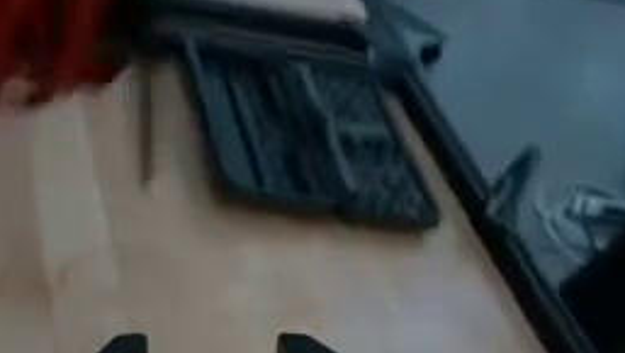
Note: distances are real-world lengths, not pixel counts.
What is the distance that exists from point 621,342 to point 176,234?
2.607ft

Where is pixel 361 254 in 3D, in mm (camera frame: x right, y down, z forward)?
(30, 54, 561)

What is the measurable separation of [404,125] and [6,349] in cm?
42.1

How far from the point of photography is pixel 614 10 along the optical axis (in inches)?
150.01

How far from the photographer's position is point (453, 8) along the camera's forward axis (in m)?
3.11

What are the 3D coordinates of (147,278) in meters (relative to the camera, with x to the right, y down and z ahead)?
(-0.097, 0.060, 0.453)

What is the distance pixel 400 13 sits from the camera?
2.63 meters

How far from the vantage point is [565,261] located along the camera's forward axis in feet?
7.29

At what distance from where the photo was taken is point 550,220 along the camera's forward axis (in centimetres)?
234.4

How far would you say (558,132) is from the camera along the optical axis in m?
2.75

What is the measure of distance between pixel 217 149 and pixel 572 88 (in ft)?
8.87

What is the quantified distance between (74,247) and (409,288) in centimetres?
23.5

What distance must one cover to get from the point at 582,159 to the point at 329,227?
2.28m

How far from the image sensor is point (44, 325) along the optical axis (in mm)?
397

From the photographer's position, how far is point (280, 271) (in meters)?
0.51

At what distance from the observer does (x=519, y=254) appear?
61.9 centimetres

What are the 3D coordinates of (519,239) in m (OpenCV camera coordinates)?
(0.147, 0.048, 0.628)

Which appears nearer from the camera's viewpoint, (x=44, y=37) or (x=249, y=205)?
(x=44, y=37)

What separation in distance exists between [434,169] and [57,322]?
1.204ft
